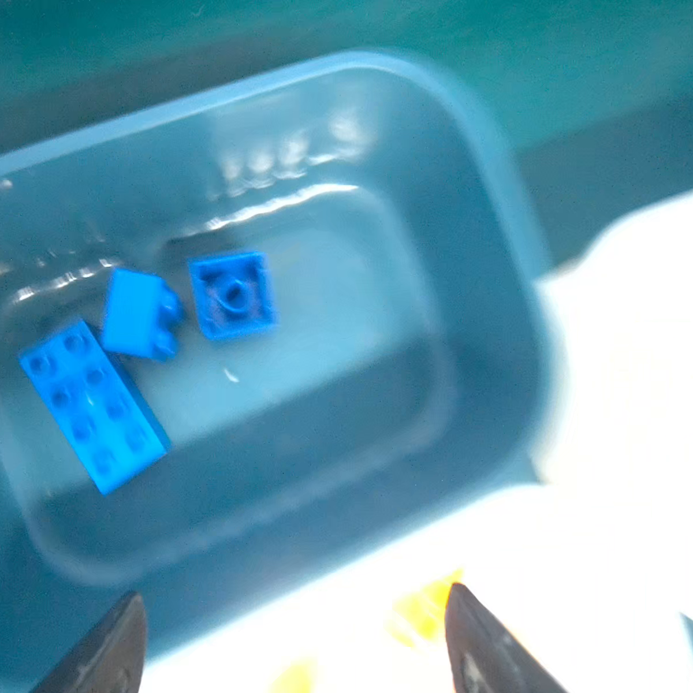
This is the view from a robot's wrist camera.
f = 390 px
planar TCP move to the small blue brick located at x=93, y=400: Left 0.084 m / up 0.004 m.
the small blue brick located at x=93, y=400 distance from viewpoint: 0.168 m.
